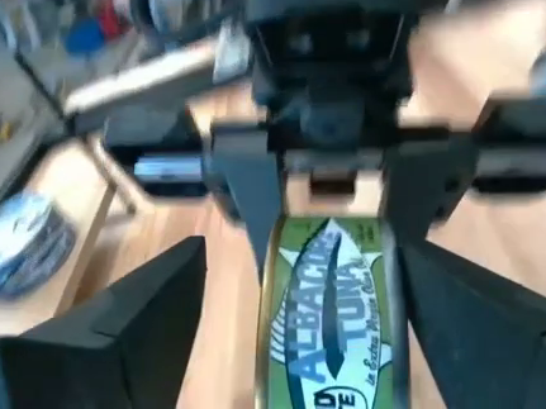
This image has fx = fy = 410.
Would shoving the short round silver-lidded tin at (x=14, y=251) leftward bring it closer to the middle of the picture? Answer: No.
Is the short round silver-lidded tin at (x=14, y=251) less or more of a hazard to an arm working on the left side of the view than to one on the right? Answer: More.
